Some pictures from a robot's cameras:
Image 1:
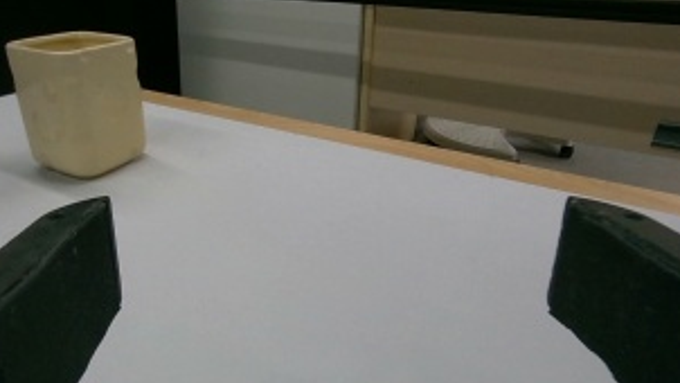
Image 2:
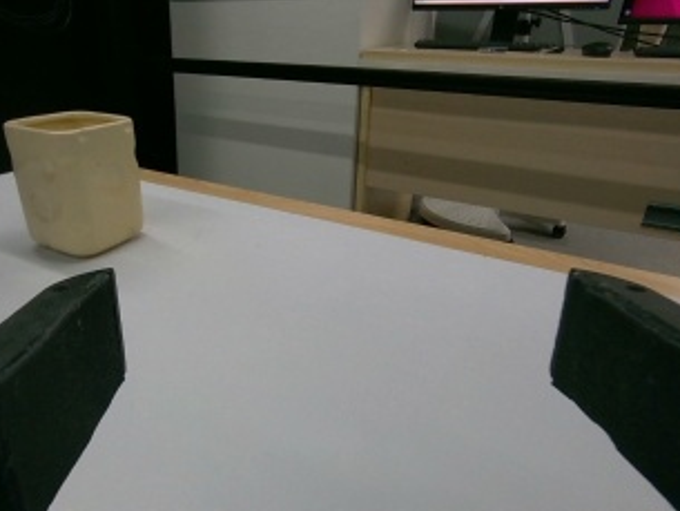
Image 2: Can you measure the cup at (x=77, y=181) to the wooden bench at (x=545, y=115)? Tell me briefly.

Estimated: 126.3 cm.

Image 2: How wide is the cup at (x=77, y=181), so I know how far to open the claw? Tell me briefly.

I'd put it at 10.0 cm.

